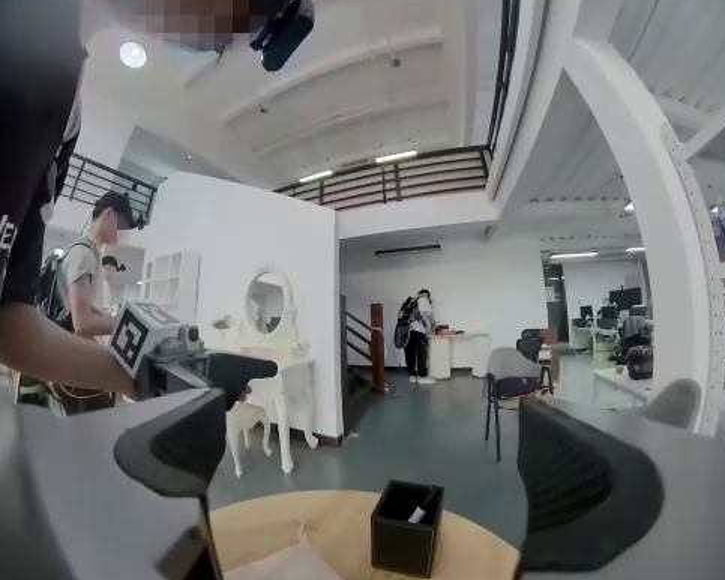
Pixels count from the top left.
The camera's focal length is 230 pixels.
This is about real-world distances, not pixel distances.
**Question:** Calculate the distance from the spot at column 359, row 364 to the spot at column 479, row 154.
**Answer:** about 4.34 m

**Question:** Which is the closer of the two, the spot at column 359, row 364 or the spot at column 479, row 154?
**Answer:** the spot at column 479, row 154

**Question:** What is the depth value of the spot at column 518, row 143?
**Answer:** about 1.61 m

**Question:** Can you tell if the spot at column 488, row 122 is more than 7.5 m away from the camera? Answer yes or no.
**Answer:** no

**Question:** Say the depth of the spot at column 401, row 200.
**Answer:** about 3.40 m

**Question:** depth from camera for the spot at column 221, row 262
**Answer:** about 2.35 m

